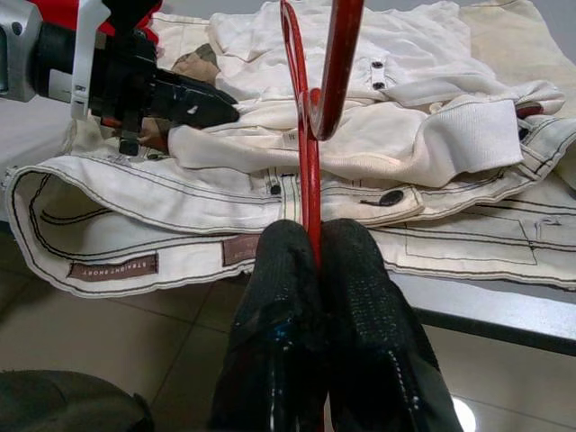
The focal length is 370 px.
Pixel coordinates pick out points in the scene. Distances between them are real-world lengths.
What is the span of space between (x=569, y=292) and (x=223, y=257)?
7.76 inches

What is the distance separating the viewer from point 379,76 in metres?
0.351

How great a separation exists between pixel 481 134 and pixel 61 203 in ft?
0.883

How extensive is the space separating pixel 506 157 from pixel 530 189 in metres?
0.060

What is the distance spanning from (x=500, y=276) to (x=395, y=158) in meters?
0.096

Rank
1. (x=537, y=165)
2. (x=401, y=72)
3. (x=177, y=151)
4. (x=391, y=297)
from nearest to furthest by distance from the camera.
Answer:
(x=391, y=297) < (x=537, y=165) < (x=177, y=151) < (x=401, y=72)

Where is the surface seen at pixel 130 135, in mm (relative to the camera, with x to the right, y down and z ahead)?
(-113, -56, 268)

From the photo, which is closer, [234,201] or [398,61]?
[234,201]

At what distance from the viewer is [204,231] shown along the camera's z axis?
22.8 centimetres

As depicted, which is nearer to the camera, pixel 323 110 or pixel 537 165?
pixel 323 110

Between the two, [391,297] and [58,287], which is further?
[58,287]

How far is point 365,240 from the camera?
83mm

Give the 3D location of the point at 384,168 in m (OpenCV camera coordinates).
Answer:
(0.064, -0.027, 0.233)

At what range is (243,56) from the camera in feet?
1.367

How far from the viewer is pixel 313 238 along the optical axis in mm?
89

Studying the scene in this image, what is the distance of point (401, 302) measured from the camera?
6.6 centimetres

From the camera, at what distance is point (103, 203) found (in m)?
0.215

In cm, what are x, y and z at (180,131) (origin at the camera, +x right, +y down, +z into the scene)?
(-7.5, -5.7, 26.3)

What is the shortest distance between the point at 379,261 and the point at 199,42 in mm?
488

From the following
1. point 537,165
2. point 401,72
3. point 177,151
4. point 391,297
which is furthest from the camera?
point 401,72

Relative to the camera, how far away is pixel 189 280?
215 millimetres

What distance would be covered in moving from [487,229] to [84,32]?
0.899 feet

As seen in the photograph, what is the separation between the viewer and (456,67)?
0.368 meters
